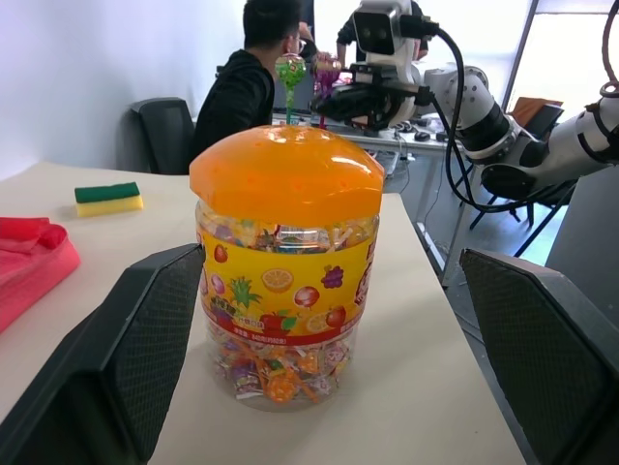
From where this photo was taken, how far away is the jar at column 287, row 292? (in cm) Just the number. 25.0
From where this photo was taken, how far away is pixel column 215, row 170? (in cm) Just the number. 24.8
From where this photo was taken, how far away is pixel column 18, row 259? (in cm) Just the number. 43.0
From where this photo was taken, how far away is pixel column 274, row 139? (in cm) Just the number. 24.8
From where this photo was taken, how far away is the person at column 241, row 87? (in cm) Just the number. 106.6
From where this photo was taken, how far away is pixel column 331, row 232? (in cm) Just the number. 23.3
